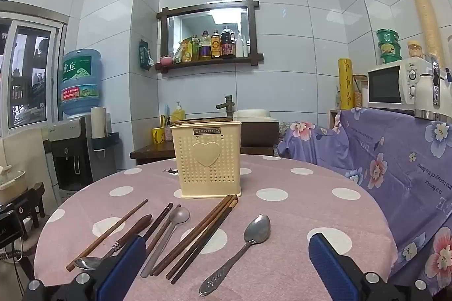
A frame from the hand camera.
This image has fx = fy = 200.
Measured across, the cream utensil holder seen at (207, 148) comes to 12.9 cm.
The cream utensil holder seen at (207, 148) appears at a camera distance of 39.4 cm.
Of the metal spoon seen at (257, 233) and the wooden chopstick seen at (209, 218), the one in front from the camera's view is the metal spoon.
